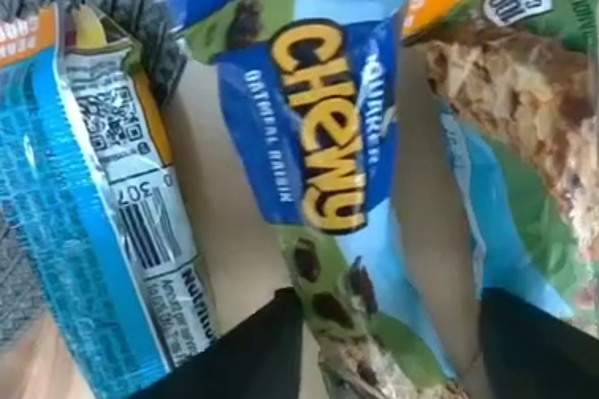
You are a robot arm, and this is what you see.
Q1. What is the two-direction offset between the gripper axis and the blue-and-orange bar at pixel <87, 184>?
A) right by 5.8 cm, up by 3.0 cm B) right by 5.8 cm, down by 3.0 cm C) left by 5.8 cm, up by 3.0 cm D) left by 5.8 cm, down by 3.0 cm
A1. C

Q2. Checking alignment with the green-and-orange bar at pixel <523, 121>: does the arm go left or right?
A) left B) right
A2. B

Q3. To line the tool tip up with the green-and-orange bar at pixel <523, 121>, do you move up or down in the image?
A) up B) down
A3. A

